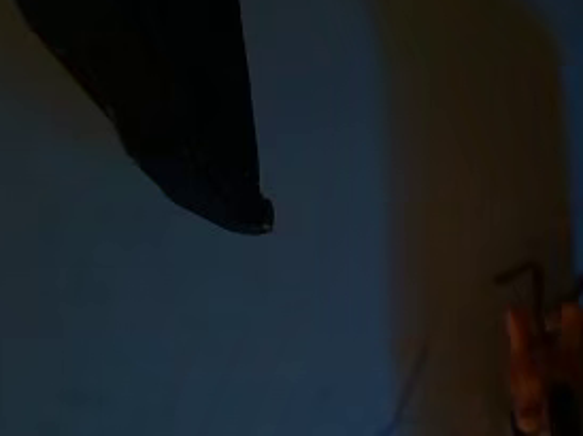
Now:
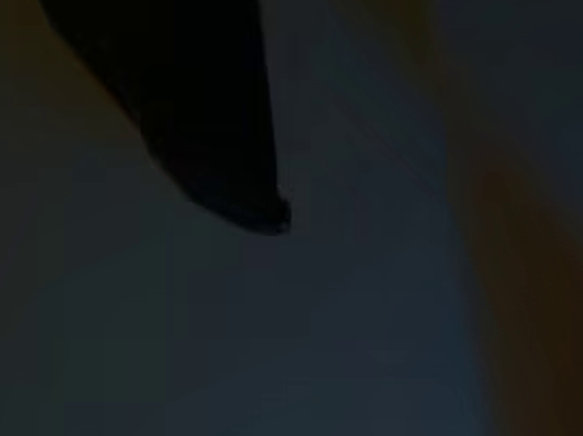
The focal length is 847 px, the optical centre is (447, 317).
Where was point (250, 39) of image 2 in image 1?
on the gripper
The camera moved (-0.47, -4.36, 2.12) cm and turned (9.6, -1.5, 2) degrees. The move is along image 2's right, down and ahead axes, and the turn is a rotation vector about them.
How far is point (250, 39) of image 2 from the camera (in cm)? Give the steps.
Match in image 1: it moves with the camera, so can't triangulate
Depth by eye ~ 8.9 cm
